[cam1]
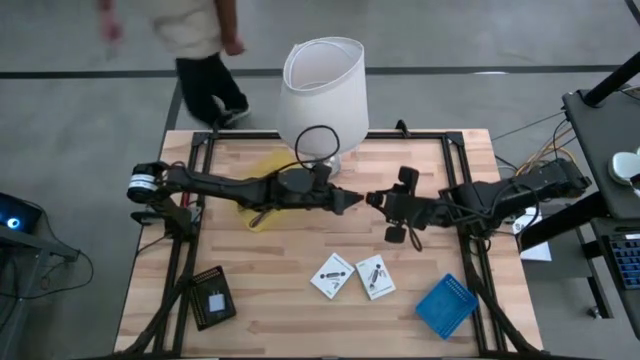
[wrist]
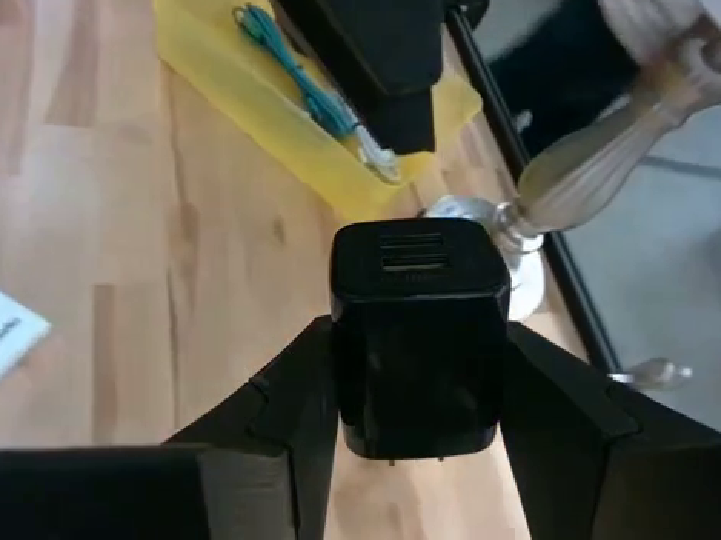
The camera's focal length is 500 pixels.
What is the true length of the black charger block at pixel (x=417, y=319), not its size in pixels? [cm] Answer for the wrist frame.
4.8
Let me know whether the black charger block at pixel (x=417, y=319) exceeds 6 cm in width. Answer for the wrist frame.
no
